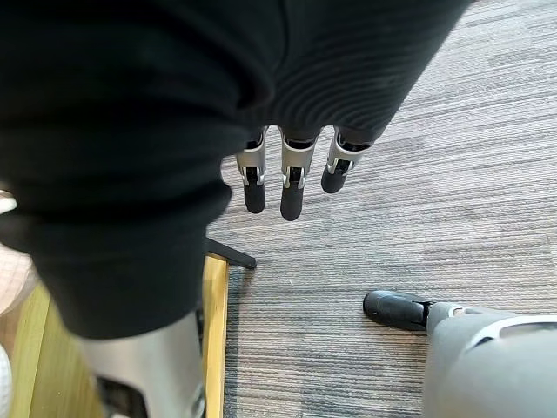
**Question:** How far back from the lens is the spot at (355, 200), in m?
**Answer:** 0.574

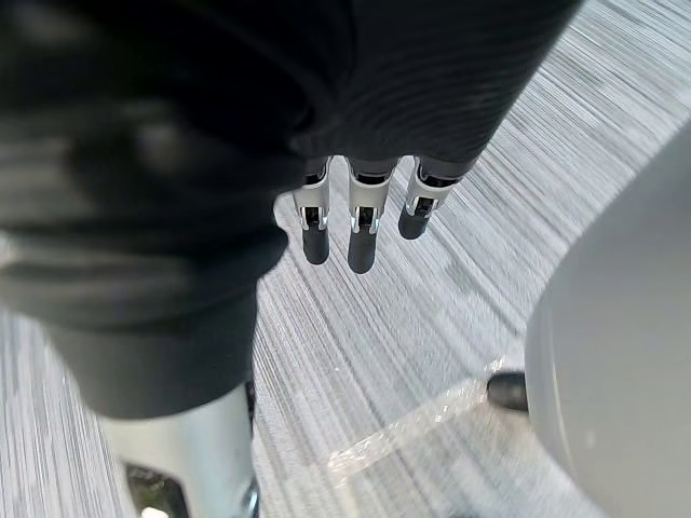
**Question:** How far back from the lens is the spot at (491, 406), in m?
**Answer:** 0.480

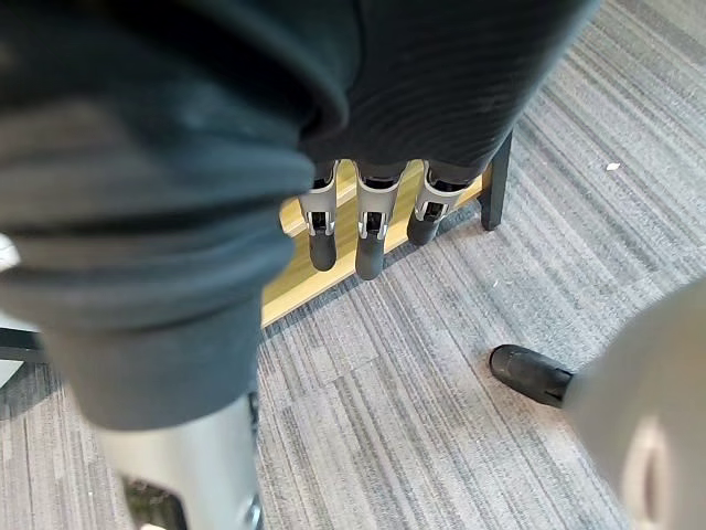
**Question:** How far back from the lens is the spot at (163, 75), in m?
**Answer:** 0.036

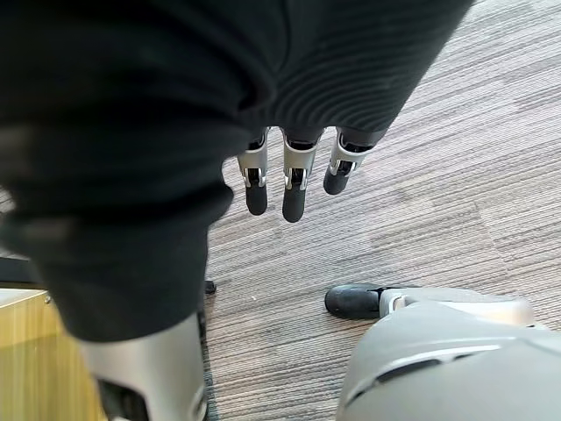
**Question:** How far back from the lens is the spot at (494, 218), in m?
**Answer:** 0.477

